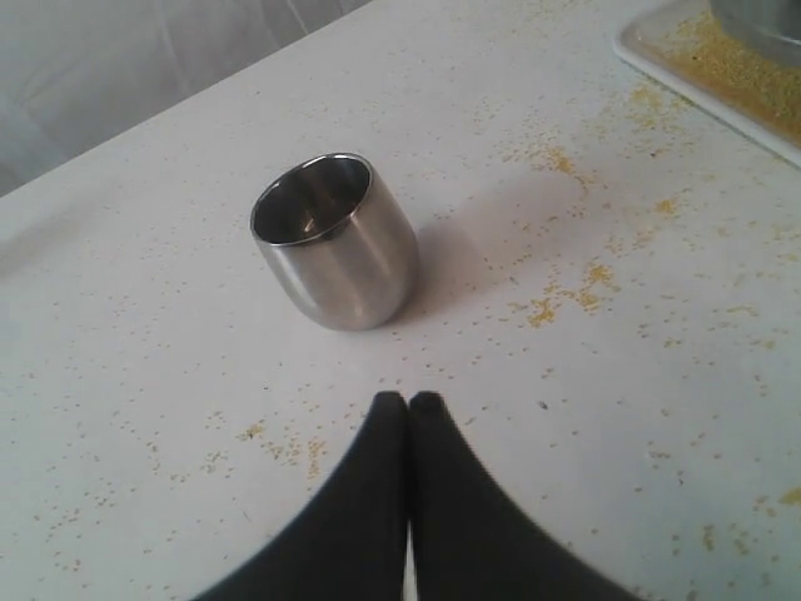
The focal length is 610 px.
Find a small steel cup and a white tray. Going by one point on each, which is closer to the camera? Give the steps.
Small steel cup: at (332, 232), depth: about 27.7 cm
White tray: at (643, 34), depth: about 43.2 cm
Depths: 27.7 < 43.2
Closer: small steel cup
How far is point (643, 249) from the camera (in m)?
0.302
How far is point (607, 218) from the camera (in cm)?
32.5
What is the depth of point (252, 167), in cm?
51.2
